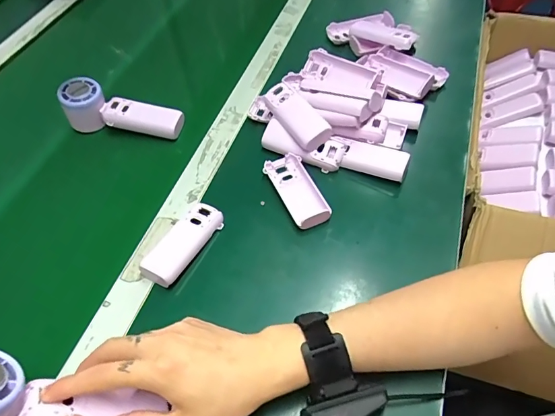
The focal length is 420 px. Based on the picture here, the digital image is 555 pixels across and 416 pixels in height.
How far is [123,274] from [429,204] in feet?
1.161

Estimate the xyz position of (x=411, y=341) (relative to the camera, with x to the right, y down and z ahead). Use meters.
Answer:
(0.109, 0.109, 0.340)

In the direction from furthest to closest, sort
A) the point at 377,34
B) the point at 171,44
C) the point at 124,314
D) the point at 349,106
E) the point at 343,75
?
1. the point at 171,44
2. the point at 377,34
3. the point at 343,75
4. the point at 349,106
5. the point at 124,314

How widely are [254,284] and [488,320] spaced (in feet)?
0.734

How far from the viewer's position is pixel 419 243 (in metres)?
0.469

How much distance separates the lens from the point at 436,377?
0.366m

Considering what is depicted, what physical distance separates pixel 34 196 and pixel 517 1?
59.13 inches

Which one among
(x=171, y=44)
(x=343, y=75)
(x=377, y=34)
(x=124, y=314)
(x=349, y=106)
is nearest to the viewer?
(x=124, y=314)

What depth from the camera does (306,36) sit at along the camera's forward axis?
707mm

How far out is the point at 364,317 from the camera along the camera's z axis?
35.2cm

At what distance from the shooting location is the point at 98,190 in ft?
1.938

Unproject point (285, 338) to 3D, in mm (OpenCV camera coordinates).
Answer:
(7, 108, 343)

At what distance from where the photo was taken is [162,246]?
1.470 feet

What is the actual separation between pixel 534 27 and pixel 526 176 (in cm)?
29.9

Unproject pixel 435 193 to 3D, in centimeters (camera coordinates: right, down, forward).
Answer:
(18.8, -1.7, 49.3)

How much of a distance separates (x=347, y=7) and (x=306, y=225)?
0.762 metres

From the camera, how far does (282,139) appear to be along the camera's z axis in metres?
0.525

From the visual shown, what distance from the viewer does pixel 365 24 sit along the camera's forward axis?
25.58 inches

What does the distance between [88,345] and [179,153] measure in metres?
0.279

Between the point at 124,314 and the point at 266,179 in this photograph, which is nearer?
the point at 124,314

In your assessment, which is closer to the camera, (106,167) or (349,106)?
(349,106)

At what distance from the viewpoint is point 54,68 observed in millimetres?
622

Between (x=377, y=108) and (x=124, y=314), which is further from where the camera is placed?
(x=377, y=108)
